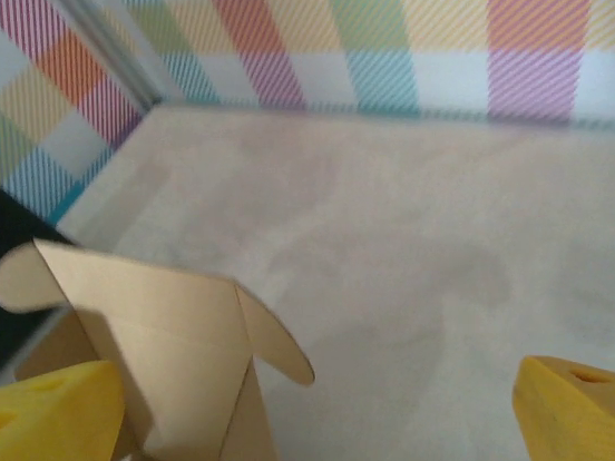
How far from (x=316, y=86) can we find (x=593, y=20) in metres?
0.34

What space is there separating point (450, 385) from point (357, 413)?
81 mm

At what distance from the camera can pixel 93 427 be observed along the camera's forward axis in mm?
84

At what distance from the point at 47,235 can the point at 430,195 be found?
17.50 inches

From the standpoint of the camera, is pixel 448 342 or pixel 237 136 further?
pixel 237 136

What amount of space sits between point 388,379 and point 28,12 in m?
0.70

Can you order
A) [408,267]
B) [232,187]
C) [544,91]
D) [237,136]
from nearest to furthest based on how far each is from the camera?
[408,267] → [544,91] → [232,187] → [237,136]

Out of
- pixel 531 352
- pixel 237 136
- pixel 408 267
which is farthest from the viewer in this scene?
pixel 237 136

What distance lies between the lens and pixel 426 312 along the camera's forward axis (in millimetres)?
401

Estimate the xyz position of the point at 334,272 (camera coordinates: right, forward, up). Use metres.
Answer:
(0.029, 0.458, -0.043)

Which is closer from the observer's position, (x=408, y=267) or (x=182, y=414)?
(x=182, y=414)

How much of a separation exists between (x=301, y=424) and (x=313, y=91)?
1.452ft

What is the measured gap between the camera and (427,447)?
341 millimetres

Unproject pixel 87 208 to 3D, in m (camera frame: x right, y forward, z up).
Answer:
(-0.336, 0.668, 0.033)

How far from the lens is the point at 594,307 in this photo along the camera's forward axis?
1.168 ft

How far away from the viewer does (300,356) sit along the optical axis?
7.71 inches

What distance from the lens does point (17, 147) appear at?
2.156ft

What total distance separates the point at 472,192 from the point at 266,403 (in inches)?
11.62

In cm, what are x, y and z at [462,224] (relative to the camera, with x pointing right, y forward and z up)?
(15.7, 44.0, 0.6)

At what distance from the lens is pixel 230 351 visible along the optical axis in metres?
0.23

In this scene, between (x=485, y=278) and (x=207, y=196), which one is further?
(x=207, y=196)

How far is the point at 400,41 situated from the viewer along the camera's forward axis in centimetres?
49.7

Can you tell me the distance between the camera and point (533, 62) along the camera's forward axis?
0.45 metres
